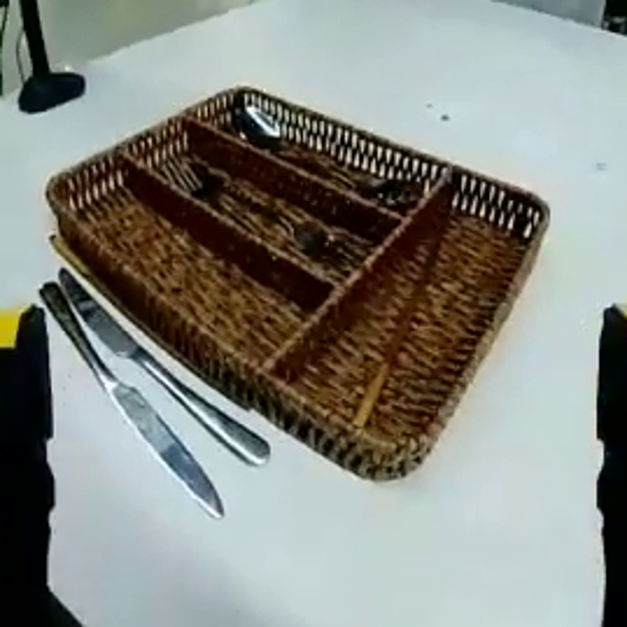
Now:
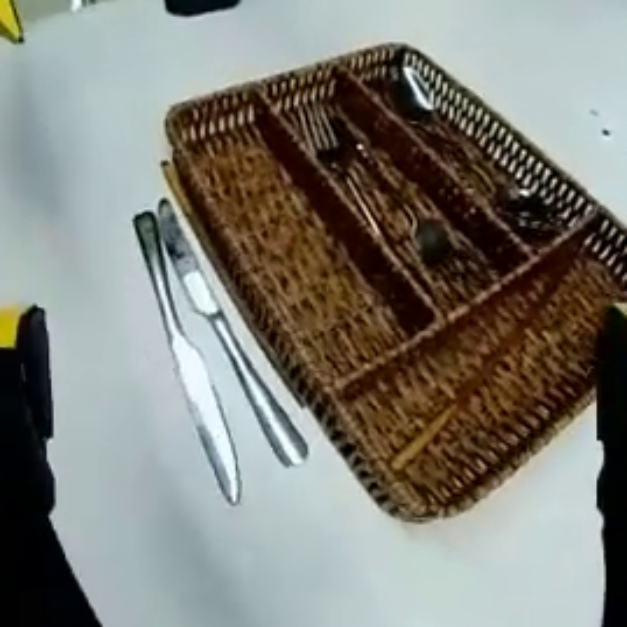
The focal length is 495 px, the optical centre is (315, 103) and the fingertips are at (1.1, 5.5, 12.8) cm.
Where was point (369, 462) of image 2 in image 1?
[329, 428]
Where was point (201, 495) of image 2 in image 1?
[186, 519]
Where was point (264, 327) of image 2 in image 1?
[186, 350]
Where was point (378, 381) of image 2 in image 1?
[307, 364]
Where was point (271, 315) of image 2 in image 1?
[191, 331]
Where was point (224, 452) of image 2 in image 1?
[192, 472]
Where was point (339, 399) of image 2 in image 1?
[277, 377]
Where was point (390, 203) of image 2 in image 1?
[264, 220]
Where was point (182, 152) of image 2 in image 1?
[68, 216]
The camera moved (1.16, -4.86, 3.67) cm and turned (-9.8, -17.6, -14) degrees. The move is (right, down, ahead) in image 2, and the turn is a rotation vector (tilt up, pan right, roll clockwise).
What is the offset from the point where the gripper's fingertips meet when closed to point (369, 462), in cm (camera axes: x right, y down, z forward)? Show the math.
Match in image 1: (329, 428)
Lens distortion: too large to triangulate
Depth ≈ 20.2 cm
Right of the camera ≈ 2.8 cm
Down from the camera ≈ 18.3 cm
From the fingertips = (right, down, depth) - fingertips = (2.8, 18.3, 20.2) - (1.1, 5.5, 12.8) = (1.7, 12.8, 7.4) cm
Is that point where the fingertips would close? no
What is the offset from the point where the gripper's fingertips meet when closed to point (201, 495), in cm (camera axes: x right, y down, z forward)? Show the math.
Match in image 1: (186, 519)
Lens distortion: too large to triangulate
Depth ≈ 21.0 cm
Right of the camera ≈ -6.5 cm
Down from the camera ≈ 22.4 cm
From the fingertips = (right, down, depth) - fingertips = (-6.5, 22.4, 21.0) - (1.1, 5.5, 12.8) = (-7.6, 16.9, 8.2) cm
Is that point where the fingertips would close? no
